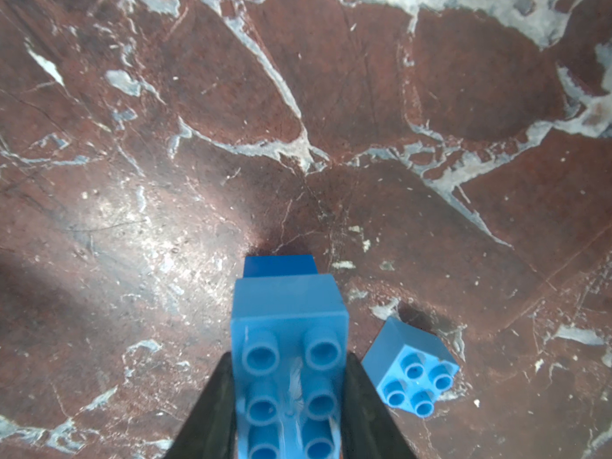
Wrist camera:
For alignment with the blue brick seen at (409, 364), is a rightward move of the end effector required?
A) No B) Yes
B) Yes

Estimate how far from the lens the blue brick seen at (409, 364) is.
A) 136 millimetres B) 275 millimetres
A) 136 millimetres

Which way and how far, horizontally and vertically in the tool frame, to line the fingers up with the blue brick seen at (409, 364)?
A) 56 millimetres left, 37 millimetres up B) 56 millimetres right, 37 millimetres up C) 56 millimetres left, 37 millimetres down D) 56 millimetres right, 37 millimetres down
D) 56 millimetres right, 37 millimetres down

